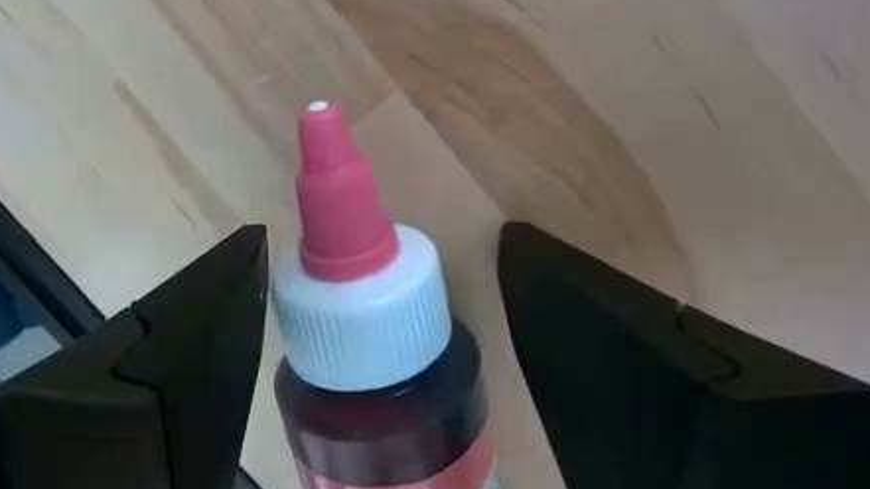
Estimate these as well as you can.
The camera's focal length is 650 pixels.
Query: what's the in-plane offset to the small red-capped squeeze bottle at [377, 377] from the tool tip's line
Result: 0.5 cm to the left, 0.7 cm down
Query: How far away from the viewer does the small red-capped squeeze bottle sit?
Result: 9.1 cm
